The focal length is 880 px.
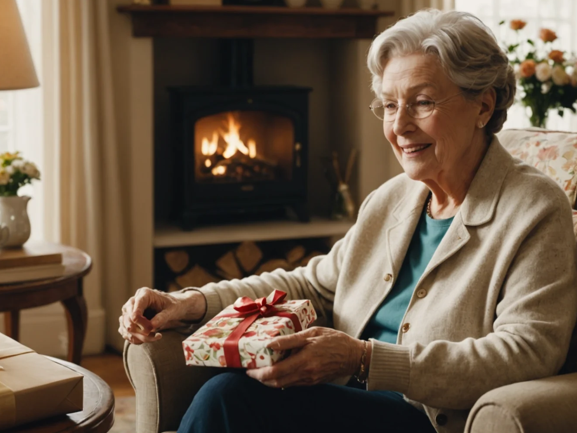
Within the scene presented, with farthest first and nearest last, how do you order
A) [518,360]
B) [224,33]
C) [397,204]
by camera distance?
[224,33] > [397,204] > [518,360]

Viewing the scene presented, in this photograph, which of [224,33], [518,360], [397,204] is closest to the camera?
[518,360]

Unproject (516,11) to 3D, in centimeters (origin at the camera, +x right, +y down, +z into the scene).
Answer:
(124, -111, 481)

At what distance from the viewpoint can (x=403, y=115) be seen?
1.85 meters

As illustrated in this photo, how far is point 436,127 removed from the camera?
1.81 m

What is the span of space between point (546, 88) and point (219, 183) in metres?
1.59

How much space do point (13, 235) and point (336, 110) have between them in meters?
2.03

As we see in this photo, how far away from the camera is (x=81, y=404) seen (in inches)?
59.7

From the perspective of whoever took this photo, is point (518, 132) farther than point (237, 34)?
No

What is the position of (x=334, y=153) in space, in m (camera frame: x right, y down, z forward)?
(0.22, -0.30, 4.13)

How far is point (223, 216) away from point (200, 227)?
0.17m

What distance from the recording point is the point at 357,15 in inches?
153

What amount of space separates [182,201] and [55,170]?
0.56 m

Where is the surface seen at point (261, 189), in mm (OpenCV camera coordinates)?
(-122, -120, 3891)

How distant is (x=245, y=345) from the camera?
157cm

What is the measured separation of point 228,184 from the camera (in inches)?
150

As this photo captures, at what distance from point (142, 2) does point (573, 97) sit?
2052 mm

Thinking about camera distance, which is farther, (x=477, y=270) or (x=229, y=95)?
(x=229, y=95)

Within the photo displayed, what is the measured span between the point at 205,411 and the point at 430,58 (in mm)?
836

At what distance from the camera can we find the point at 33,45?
3.49 meters

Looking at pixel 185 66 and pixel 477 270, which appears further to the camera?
pixel 185 66

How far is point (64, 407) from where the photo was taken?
4.91 ft

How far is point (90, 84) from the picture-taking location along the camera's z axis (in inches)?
136
